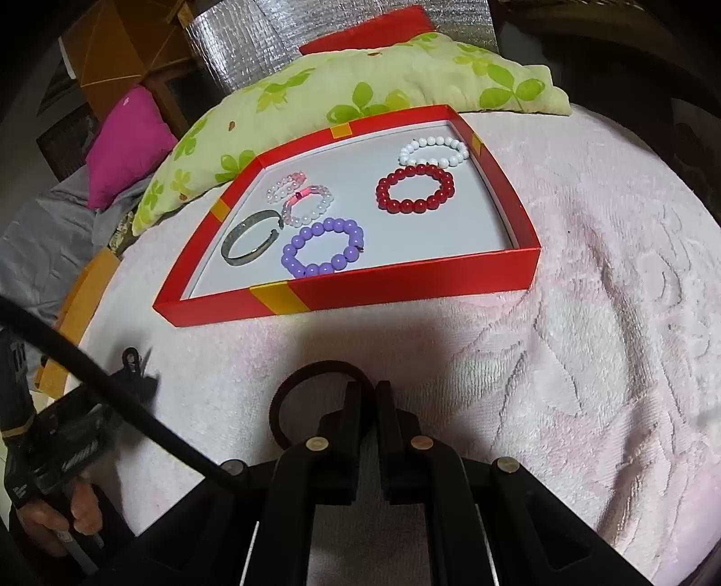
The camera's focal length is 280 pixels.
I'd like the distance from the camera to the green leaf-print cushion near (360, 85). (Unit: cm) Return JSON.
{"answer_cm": 29}
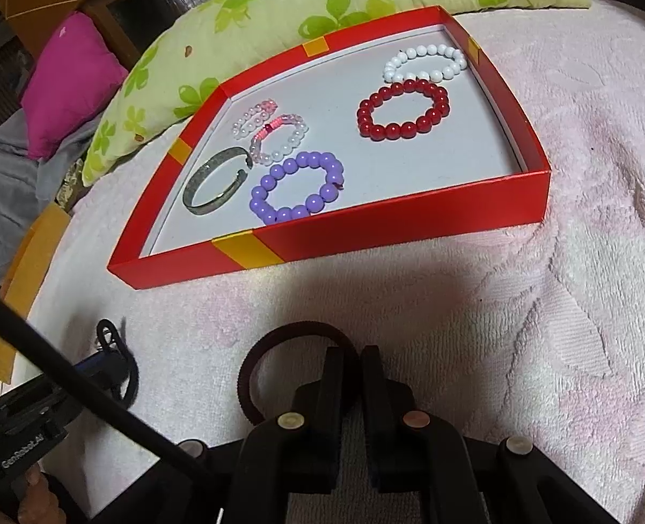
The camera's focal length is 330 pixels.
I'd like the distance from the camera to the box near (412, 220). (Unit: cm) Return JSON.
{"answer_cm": 13}
